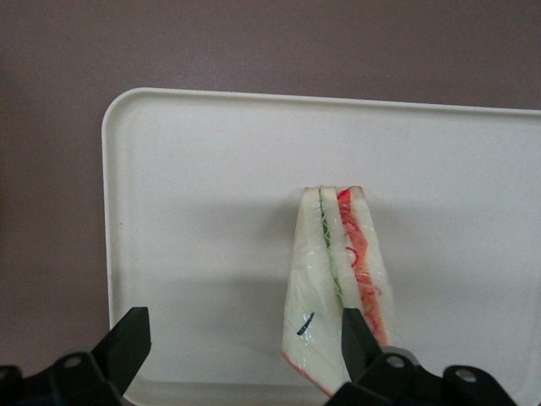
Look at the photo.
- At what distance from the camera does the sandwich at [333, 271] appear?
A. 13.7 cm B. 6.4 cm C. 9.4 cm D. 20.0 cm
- D
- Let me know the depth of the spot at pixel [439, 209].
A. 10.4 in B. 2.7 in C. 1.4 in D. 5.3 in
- A
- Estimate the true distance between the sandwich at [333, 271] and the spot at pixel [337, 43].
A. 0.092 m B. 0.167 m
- B
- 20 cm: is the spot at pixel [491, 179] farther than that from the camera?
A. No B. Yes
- B
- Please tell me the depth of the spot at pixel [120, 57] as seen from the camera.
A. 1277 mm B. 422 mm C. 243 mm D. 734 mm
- C
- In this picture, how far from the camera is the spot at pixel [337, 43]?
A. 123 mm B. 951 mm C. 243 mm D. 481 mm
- C
